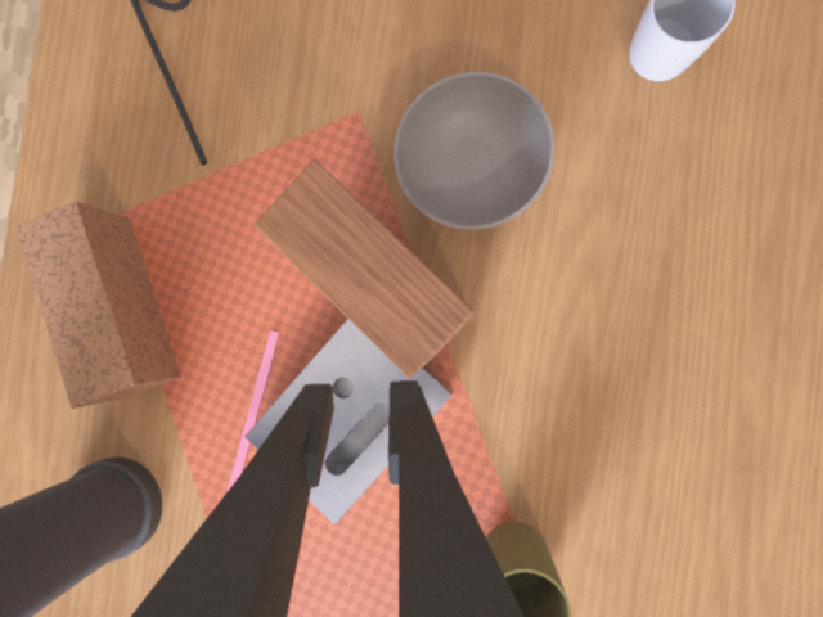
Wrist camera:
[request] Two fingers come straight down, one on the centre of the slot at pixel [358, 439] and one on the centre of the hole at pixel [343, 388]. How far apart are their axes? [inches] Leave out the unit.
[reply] 1.7
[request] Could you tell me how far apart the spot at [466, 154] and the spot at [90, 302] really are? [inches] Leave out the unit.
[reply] 13.3
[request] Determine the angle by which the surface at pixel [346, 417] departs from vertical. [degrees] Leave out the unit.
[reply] 90
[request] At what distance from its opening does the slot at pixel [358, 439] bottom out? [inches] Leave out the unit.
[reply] 1.5
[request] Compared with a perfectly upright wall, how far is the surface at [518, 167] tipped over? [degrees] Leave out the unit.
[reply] 53
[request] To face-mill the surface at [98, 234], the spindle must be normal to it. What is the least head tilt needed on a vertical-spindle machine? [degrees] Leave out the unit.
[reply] 90
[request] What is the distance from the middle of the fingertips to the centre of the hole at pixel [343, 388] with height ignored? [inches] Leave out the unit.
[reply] 3.4
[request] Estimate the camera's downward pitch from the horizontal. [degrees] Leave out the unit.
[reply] 83
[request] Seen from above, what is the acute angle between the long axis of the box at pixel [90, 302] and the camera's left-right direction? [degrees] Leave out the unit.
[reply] 70
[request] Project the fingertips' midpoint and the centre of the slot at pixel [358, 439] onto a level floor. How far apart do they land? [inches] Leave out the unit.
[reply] 4.0
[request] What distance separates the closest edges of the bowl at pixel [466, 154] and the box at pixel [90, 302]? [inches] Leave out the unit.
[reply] 10.0
